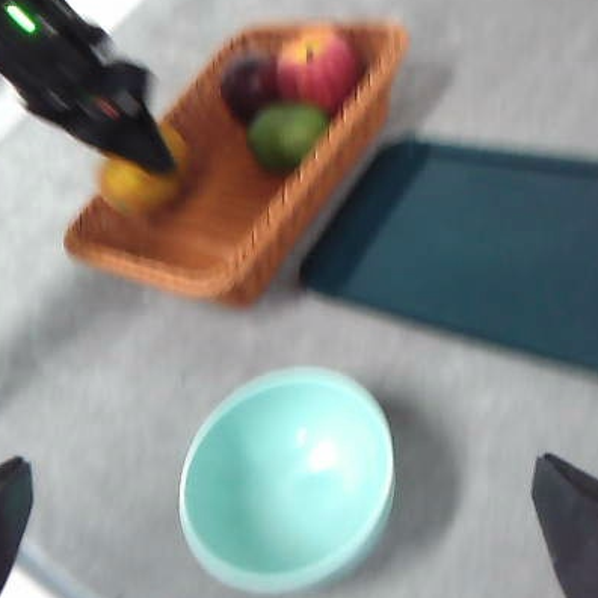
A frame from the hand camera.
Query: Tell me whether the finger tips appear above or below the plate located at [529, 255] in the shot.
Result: below
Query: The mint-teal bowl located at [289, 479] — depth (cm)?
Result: 40.4
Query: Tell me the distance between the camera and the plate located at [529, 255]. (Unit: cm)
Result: 44.3
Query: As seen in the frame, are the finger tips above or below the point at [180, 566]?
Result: above
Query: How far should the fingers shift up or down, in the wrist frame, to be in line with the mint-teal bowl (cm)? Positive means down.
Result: 16.6
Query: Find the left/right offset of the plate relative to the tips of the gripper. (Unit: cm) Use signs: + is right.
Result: 16.0
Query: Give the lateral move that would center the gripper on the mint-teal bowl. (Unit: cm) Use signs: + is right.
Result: 0.3
